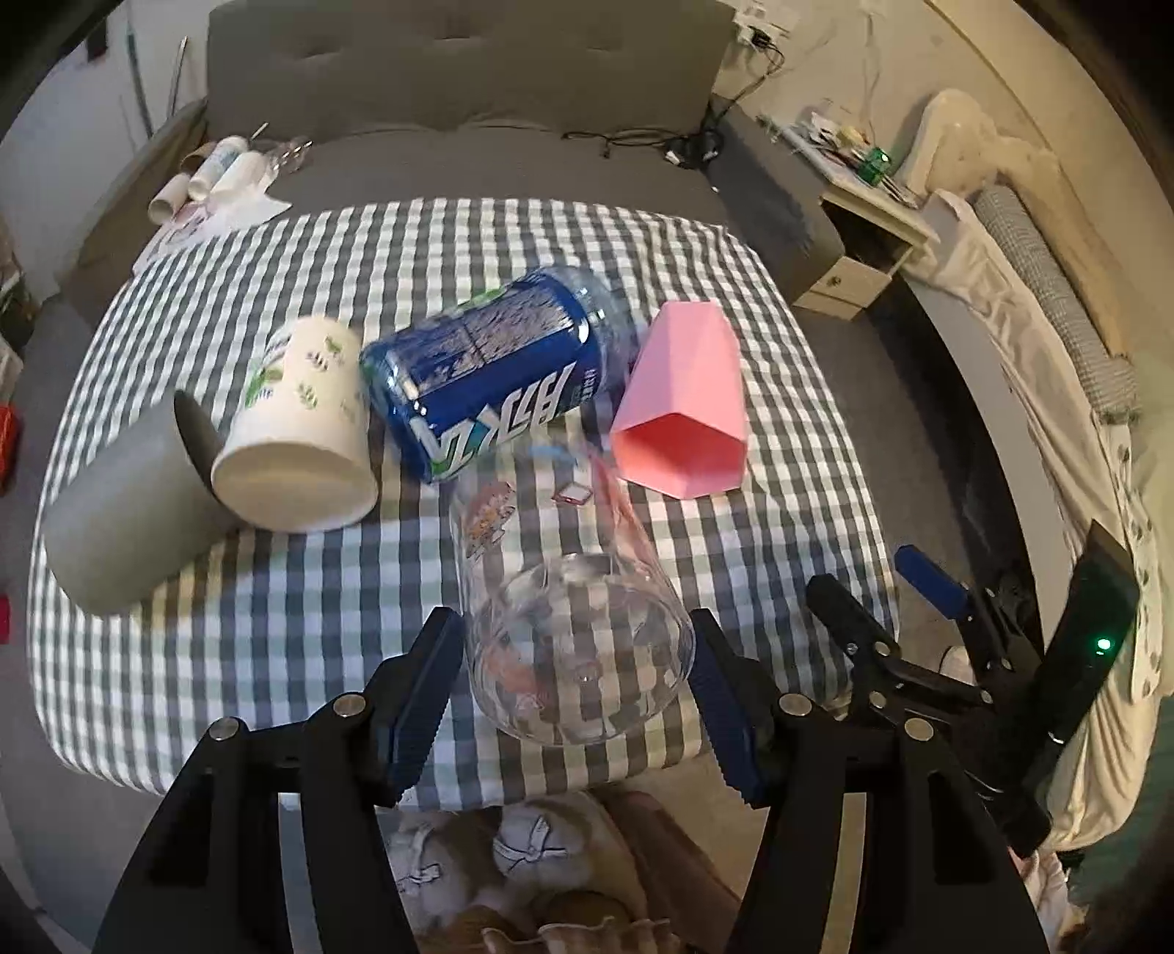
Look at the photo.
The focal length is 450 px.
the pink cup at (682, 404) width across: 57mm
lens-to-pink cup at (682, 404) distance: 178mm
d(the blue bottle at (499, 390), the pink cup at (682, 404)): 74mm
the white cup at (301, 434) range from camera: 135mm
